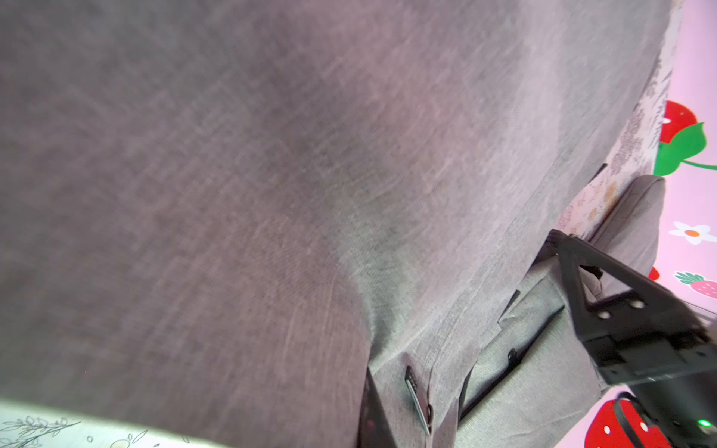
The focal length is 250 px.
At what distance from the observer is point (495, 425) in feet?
0.920

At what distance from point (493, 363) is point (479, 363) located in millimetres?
19

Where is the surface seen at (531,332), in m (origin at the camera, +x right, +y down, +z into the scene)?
(0.192, 0.103, 0.267)

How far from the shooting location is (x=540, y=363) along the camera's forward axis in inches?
10.73

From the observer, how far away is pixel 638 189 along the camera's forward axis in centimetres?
36.4

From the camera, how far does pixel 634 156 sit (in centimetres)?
34.9

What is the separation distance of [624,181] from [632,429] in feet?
1.935

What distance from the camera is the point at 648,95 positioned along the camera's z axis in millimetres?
302

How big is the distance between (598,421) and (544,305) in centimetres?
64.9

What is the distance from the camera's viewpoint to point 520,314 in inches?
10.08

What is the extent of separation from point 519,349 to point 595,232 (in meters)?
0.248

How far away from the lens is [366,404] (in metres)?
0.069

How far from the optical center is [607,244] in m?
0.355

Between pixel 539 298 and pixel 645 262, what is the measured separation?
374 mm

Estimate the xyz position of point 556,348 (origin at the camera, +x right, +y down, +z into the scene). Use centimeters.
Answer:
(22.3, 12.2, 27.3)

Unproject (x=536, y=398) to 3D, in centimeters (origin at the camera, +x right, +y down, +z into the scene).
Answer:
(22.1, 18.8, 29.8)

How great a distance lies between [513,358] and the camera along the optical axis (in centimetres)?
27.3
